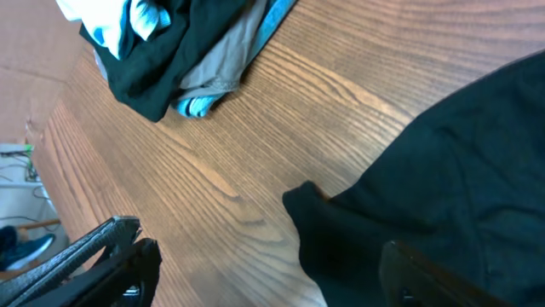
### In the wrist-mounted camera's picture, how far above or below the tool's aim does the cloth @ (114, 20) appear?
up: 7.7 cm

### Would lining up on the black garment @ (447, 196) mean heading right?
yep

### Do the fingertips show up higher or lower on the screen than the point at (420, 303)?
higher

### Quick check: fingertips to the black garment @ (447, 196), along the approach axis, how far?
10.5 cm

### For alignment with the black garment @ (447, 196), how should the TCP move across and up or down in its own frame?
right: 13.4 cm and down: 4.6 cm

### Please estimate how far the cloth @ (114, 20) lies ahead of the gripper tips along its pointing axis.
20.9 cm

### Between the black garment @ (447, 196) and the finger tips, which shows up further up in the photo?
the black garment @ (447, 196)

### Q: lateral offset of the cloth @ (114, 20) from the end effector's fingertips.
left: 14.6 cm

